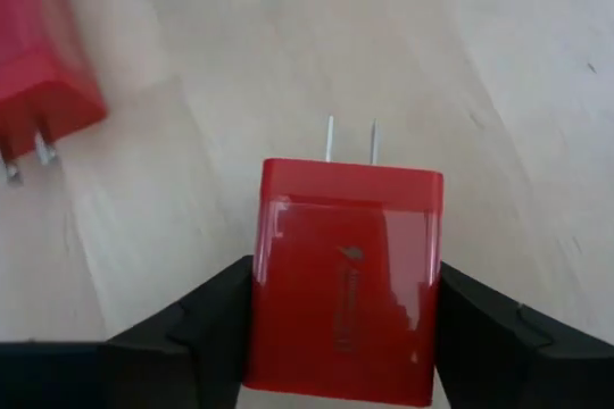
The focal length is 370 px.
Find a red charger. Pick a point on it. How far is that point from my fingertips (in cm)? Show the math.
Where the fingertips would meet: pixel (334, 272), depth ≈ 11.0 cm
Red charger: pixel (348, 257), depth ≈ 8.5 cm
Ahead = object depth − fingertip depth = 8.5 − 11.0 = -2.5 cm
Right of the fingertips ≈ 0.1 cm
Down from the fingertips ≈ -0.8 cm
Distance = √(ahead² + right² + down²) = √((-2.5)² + 0.1² + (-0.8)²) = 2.6 cm
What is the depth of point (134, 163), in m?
0.117
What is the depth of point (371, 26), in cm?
12.0
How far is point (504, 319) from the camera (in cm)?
6.7
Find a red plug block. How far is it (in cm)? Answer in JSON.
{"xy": [17, 97], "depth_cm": 9.9}
